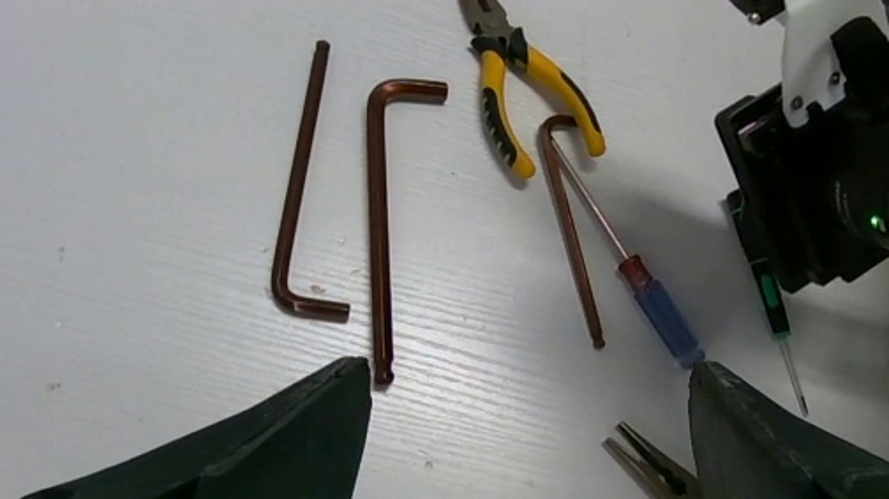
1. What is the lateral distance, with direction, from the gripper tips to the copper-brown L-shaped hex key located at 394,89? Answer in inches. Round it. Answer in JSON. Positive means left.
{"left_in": 3}
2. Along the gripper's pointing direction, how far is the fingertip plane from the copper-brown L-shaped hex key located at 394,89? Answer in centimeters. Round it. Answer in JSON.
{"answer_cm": 26}
